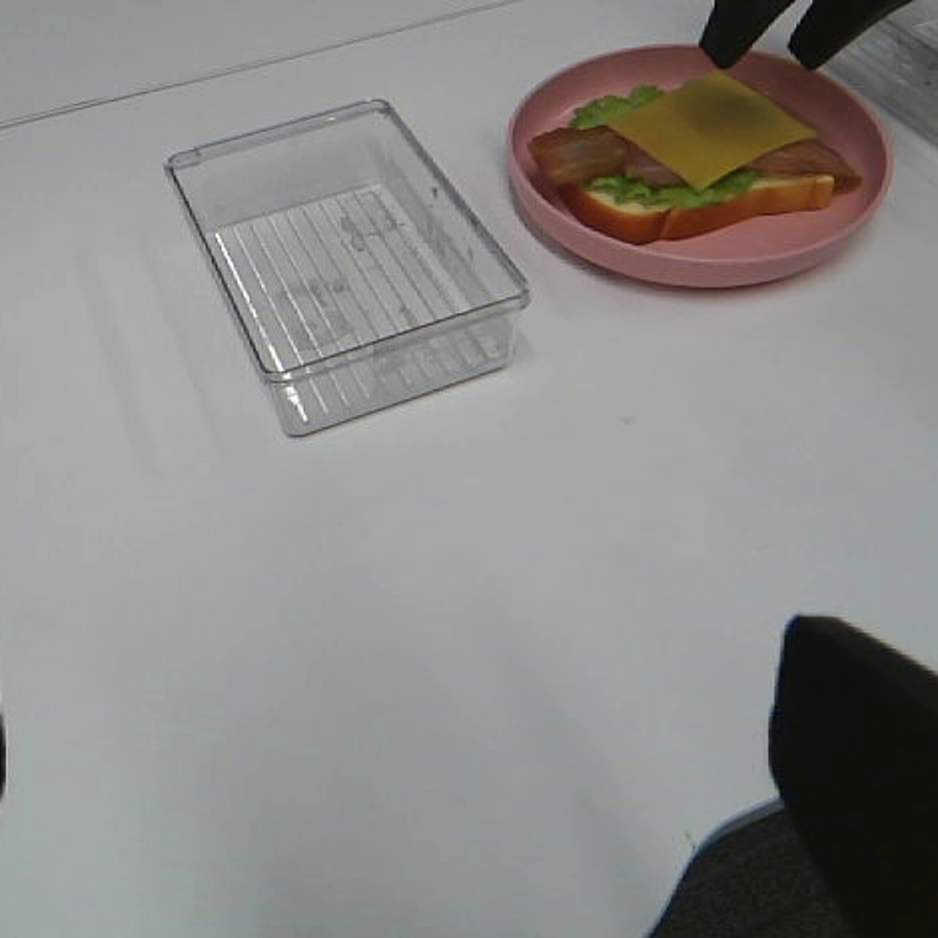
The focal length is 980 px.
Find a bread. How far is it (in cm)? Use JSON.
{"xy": [639, 224], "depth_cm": 53.5}
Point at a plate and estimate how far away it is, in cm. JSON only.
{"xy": [769, 248], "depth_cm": 53.7}
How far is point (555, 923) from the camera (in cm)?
32.7
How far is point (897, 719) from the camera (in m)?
0.096
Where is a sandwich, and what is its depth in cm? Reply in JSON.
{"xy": [653, 164], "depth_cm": 54.3}
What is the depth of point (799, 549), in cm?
41.6
